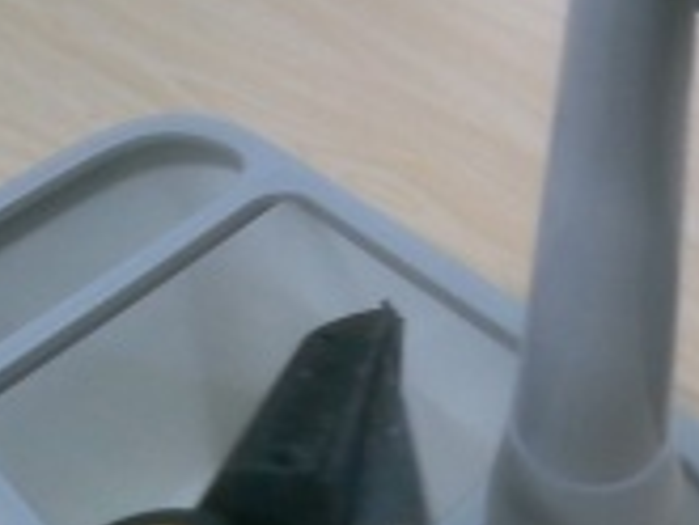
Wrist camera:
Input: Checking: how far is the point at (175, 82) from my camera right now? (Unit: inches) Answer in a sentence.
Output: Its depth is about 15.9 in.
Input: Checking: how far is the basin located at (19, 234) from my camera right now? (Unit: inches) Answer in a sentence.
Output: Its depth is about 7.5 in.
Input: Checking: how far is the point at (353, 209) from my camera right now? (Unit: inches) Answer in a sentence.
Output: Its depth is about 6.7 in.
